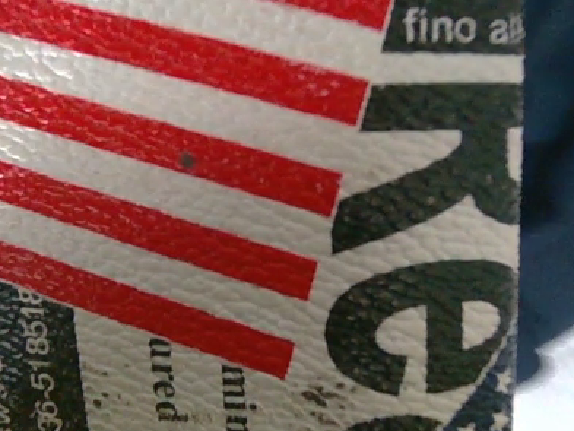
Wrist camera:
From the spot at pixel (424,16) to the striped pencil case at (208,173) it is 24 millimeters.
A straight line from the spot at pixel (330,159) to the spot at pixel (316,104) would be 5 millimeters long.
The actual distance between the spot at pixel (535,215) and the spot at pixel (24,384) is close to 194 millimeters.
